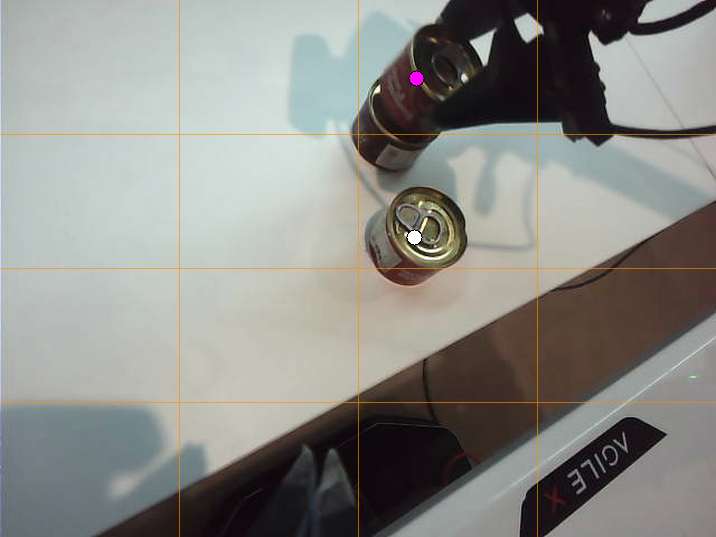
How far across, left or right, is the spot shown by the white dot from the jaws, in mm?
Right: 35 millimetres.

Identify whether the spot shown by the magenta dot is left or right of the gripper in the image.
Right.

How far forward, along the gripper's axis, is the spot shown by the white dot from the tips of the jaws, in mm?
208 millimetres.

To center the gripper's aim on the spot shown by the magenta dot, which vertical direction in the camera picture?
Up.

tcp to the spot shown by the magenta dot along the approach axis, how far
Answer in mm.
234 millimetres.

